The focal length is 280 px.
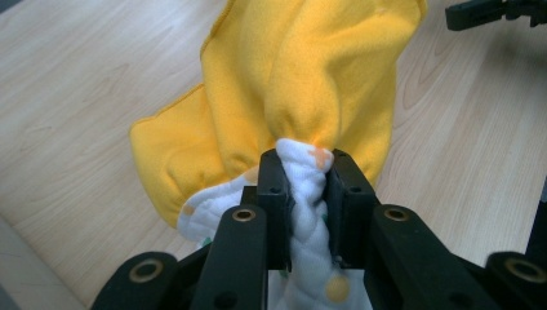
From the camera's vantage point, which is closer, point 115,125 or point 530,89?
point 115,125

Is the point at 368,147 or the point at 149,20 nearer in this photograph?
the point at 368,147

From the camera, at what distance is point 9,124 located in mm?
271

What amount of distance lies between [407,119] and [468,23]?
97 millimetres

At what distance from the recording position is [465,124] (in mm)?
273

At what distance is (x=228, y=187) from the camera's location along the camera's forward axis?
0.117m

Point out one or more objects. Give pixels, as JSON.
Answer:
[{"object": "yellow cloth", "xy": [303, 71]}]

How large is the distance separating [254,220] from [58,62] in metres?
0.351

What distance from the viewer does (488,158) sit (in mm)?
257

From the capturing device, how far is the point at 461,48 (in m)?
0.316

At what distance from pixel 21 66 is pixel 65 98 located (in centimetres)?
7.4

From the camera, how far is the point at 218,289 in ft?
0.164

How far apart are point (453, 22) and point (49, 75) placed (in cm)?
40.7

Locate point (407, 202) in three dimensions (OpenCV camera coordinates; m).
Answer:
(0.114, 0.040, 0.239)

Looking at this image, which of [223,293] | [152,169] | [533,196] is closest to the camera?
[223,293]

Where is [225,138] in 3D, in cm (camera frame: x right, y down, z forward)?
(-2.2, -0.7, 12.8)

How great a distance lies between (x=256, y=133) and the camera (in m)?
0.125

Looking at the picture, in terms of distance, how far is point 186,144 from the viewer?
154 millimetres
